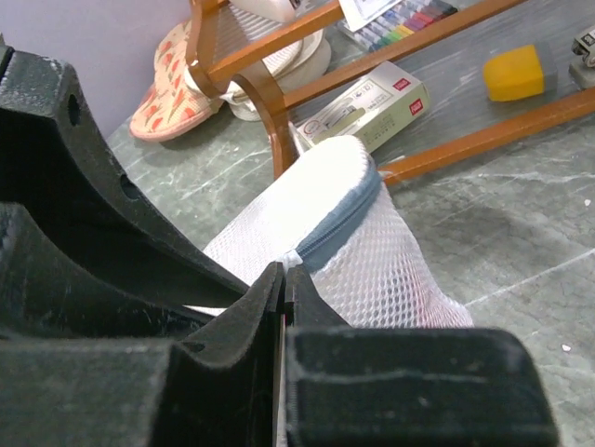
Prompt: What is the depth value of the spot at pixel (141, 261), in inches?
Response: 5.4 inches

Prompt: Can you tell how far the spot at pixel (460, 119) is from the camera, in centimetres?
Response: 36.6 centimetres

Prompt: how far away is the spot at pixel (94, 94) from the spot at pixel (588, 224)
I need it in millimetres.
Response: 742 millimetres

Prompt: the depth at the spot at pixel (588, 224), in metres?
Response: 0.277 metres

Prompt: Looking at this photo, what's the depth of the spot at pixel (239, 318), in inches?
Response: 3.6 inches

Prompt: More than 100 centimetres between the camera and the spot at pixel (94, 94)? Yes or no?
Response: No

